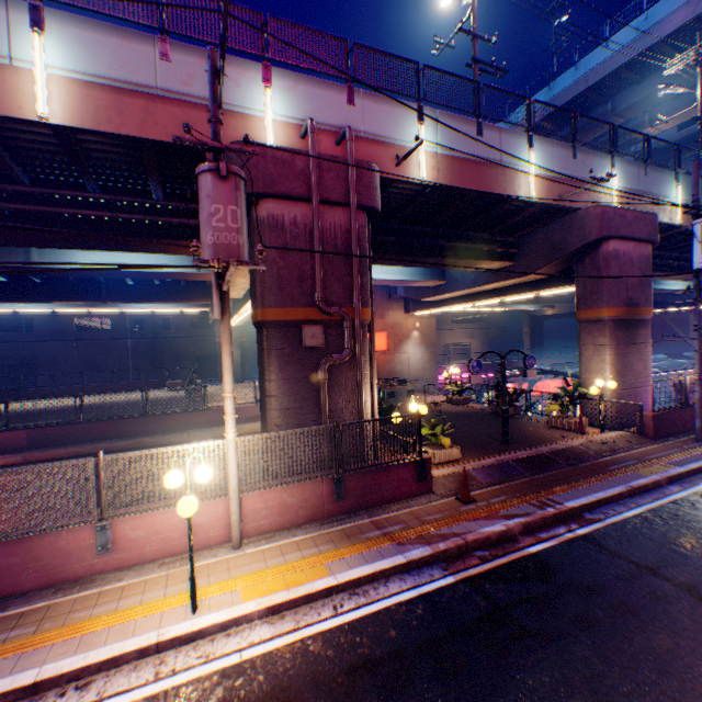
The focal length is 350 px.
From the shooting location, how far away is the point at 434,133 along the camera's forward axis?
39.0ft

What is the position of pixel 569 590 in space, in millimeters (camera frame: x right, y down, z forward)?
(3687, 4038, 5914)

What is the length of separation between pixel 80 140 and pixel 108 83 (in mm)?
1742

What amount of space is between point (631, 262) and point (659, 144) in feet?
121

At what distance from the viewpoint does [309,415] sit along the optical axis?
957cm

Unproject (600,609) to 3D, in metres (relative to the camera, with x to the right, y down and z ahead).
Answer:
(3.90, 4.04, 5.49)

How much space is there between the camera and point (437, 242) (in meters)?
15.7

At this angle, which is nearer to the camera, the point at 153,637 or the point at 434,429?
the point at 153,637

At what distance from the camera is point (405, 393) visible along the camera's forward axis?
70.9ft

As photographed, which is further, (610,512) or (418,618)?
(610,512)

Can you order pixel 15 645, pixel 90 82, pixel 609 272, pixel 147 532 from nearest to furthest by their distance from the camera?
pixel 15 645, pixel 147 532, pixel 90 82, pixel 609 272

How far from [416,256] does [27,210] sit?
1349 centimetres

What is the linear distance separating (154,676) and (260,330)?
689 centimetres

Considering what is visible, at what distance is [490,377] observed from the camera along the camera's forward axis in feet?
131

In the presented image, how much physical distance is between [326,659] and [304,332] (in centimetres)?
658

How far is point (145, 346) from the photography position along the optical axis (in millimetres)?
46062

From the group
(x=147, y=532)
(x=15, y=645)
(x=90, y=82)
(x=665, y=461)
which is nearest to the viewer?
(x=15, y=645)

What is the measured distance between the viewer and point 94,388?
33.6m

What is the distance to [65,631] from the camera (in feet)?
17.1

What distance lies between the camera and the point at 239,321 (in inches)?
1245

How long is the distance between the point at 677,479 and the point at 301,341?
11380 millimetres

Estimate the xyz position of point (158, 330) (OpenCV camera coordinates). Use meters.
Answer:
(-25.79, -2.72, 47.03)

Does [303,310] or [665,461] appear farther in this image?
[665,461]
